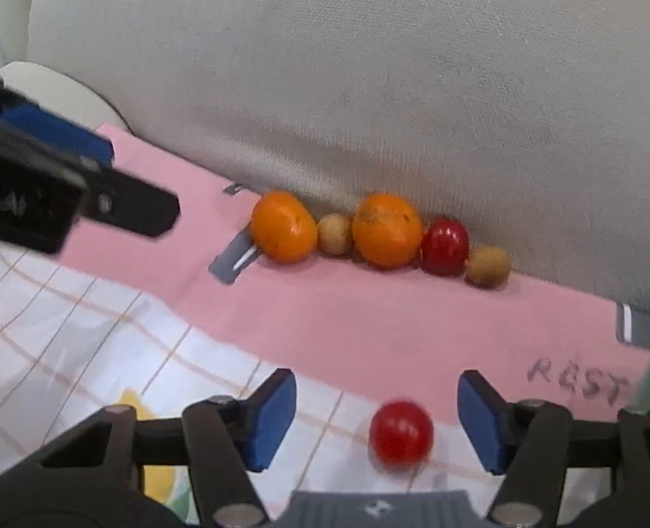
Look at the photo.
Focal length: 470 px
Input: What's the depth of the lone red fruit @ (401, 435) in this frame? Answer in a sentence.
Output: It's 7.9 inches away.
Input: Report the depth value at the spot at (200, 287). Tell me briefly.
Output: Approximately 11.4 inches.
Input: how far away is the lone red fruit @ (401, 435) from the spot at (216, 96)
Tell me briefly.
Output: Approximately 11.0 inches.
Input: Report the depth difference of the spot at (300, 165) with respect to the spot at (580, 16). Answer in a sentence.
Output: It's 4.9 inches farther away.
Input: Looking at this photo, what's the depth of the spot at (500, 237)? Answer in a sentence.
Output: I'd estimate 11.4 inches.
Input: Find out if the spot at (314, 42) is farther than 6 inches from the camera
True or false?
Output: true
